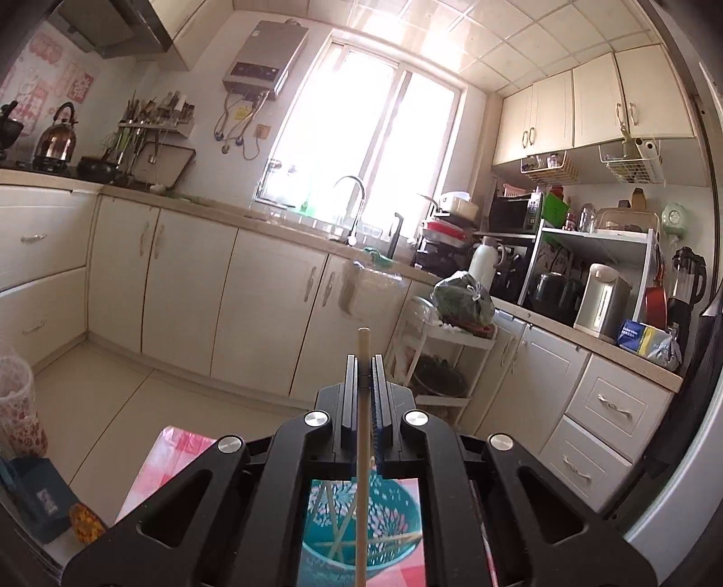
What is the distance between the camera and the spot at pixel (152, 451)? 10.9 in.
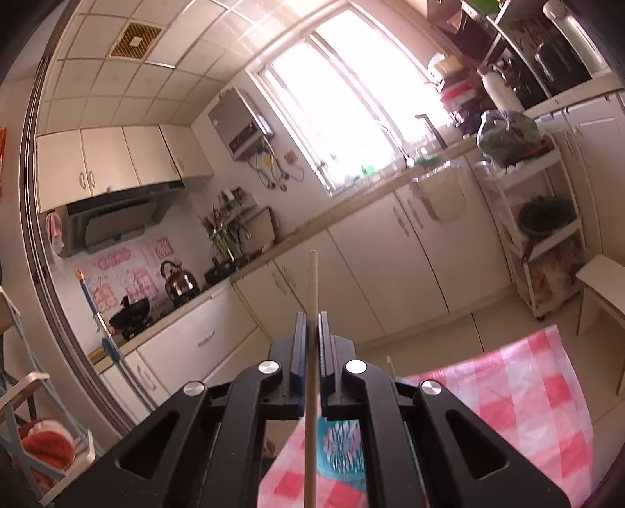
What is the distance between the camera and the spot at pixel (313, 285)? 5.8 in.
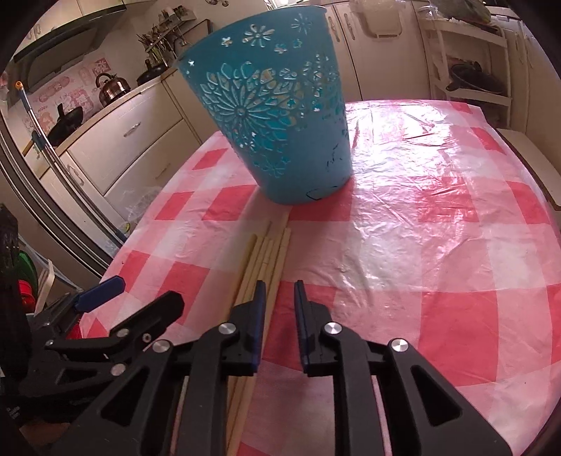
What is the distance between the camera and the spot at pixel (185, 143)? 49.7 in.
